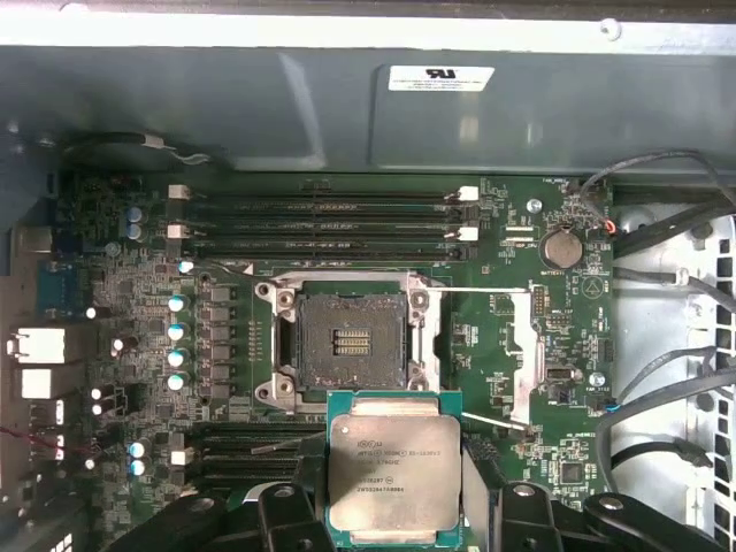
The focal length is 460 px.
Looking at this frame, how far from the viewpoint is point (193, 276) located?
24.7 centimetres

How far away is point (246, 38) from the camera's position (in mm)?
98

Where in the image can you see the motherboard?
(483, 334)

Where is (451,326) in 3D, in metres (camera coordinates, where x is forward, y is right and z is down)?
(0.249, 0.046, 0.024)

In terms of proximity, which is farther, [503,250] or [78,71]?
[503,250]

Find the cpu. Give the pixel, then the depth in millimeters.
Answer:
(393, 466), 143 millimeters

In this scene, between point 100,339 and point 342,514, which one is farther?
point 100,339

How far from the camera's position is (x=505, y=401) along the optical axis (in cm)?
24.9

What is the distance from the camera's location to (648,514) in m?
0.10

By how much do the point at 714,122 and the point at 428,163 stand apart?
0.12 m

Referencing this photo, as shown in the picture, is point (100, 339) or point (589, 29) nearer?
point (589, 29)

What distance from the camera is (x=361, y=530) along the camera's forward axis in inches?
5.70

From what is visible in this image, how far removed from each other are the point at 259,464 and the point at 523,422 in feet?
0.48

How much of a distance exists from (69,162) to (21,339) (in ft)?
0.30

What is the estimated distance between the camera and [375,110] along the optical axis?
6.51 inches

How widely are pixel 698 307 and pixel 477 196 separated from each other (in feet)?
0.50

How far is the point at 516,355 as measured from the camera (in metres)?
0.25

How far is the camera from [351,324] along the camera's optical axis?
0.24 metres

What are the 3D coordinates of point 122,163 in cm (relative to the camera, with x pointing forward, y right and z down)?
(23.3, -12.7, -6.1)
